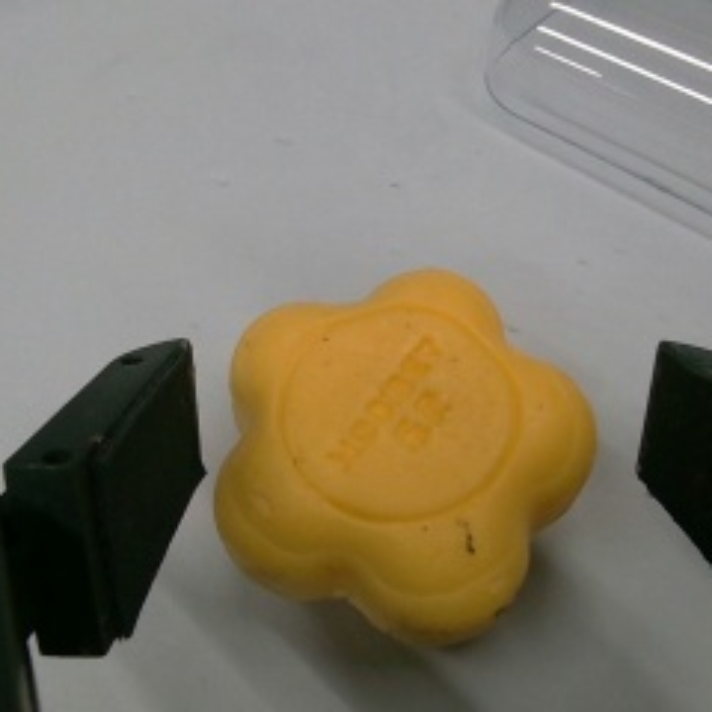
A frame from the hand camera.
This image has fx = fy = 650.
the flower-shaped yellow soap at (x=410, y=446) how wide
Report lengths in inches.
Answer: 2.3
